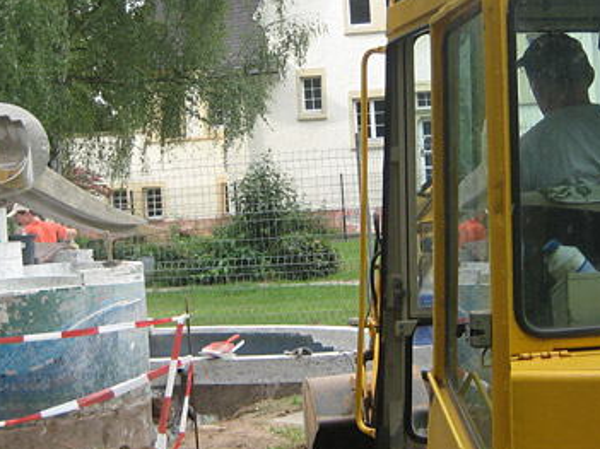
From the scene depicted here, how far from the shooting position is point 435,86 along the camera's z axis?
159 inches

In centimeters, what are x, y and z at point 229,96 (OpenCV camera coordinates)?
(-150, -275, 2633)

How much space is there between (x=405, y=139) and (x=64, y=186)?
27.7 ft

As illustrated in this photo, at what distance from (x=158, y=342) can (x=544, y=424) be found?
1169cm

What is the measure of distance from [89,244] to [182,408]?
6339 mm

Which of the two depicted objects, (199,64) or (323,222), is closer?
(323,222)

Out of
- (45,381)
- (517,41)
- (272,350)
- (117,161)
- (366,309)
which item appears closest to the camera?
(517,41)

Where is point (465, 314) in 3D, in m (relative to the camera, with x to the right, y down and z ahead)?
(0.52, 0.28, 3.90)

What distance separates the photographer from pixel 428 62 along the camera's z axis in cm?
434

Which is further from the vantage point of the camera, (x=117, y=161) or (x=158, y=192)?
(x=117, y=161)

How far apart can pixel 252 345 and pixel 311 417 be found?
6.77 meters

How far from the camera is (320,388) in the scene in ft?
23.8

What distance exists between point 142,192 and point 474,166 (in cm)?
1303

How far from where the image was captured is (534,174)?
354 cm

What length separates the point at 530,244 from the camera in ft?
11.4

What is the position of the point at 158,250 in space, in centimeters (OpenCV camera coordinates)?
(-179, 32, 1555)

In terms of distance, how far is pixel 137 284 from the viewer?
1085 cm

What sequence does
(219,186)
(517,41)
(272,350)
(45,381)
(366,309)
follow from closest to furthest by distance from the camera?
(517,41) < (366,309) < (45,381) < (272,350) < (219,186)

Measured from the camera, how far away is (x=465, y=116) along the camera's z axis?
12.6ft

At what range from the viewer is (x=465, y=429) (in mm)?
3729

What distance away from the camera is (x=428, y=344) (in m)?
4.84

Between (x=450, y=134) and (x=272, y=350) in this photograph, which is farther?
(x=272, y=350)

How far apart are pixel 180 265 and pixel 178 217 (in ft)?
2.44
